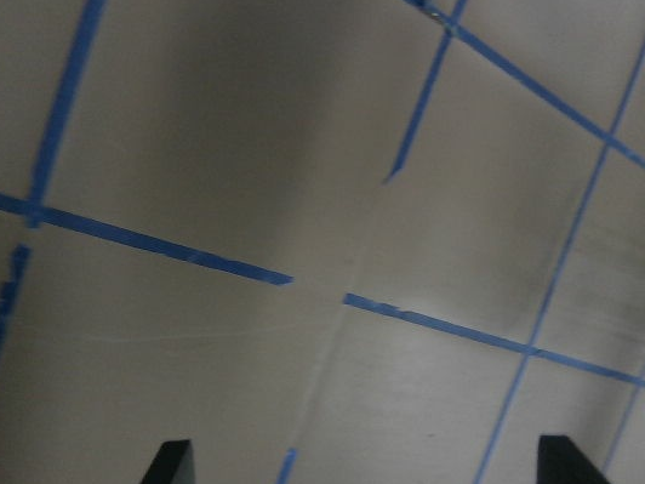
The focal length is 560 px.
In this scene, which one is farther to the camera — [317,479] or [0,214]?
[317,479]

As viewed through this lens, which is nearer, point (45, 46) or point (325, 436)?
point (45, 46)

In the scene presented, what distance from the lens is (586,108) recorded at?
0.557m

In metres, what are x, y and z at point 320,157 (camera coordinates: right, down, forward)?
(-0.001, -0.064, 0.423)

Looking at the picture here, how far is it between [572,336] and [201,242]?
1.487 feet

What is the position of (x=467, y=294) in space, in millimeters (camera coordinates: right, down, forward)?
(138, 50, 536)

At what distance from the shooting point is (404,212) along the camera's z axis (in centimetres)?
47.5

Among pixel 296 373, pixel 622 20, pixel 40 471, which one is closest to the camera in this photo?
pixel 40 471

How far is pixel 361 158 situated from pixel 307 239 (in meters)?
0.077

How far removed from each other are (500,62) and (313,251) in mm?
233

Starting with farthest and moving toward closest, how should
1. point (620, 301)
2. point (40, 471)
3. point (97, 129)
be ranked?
point (620, 301), point (40, 471), point (97, 129)

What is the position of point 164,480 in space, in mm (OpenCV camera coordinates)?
(-35, 52, 122)

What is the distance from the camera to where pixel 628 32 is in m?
0.559

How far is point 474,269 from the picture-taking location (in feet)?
1.749

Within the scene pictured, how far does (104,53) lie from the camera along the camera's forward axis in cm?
33.4

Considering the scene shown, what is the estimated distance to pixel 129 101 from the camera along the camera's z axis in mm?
347

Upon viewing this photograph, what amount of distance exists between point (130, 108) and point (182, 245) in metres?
0.096

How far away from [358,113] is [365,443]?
0.297m

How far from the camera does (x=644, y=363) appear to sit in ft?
2.388

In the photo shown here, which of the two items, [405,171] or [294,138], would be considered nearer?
[294,138]

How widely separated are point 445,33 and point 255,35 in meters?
0.165

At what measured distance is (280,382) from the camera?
45.3cm

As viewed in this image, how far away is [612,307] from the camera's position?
0.663m
